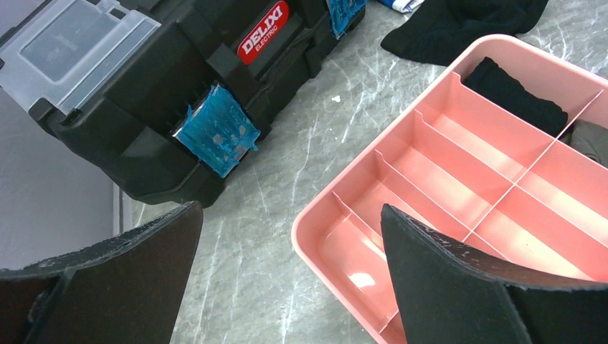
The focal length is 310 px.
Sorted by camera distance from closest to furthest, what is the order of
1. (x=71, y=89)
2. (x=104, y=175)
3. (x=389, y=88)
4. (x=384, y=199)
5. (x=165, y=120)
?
(x=71, y=89)
(x=165, y=120)
(x=384, y=199)
(x=389, y=88)
(x=104, y=175)

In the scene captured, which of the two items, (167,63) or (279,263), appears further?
(279,263)

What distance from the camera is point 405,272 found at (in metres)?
0.113

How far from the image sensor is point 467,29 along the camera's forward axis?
378 millimetres

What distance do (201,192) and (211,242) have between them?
0.249 feet

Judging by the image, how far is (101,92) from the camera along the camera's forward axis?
0.232 meters

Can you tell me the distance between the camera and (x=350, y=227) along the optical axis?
359 mm

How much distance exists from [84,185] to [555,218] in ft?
1.857

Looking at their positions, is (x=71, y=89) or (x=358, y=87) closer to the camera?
(x=71, y=89)

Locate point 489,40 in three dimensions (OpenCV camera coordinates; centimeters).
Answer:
(19.4, -13.9, 31.9)

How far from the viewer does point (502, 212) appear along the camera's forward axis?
32.8 centimetres

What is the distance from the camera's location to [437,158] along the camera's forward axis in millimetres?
352

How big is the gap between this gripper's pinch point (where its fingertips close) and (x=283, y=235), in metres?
0.234

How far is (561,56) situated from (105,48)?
0.504 m

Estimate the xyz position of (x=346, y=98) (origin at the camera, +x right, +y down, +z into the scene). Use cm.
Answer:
(6.0, -10.4, 42.8)

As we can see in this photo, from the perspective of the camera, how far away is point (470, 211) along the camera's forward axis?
33.8 centimetres

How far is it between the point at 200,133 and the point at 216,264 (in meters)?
0.174

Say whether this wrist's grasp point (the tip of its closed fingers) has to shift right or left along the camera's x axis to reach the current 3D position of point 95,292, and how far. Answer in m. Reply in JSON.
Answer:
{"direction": "left", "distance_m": 0.044}

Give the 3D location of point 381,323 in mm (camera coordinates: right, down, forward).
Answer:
(79, 150, 309)

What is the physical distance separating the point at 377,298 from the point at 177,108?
27.4 centimetres

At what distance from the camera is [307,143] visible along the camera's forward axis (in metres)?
0.415

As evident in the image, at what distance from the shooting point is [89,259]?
7.9cm

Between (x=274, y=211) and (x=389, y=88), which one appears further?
(x=389, y=88)

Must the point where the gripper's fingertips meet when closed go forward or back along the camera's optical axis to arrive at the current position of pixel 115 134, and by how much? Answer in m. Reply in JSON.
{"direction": "forward", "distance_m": 0.096}

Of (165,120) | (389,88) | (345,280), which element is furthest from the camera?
(389,88)

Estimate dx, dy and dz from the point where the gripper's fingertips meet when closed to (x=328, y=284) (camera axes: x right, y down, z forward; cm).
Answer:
(2.7, 7.6, 11.1)

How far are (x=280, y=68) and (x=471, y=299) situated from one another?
317 mm
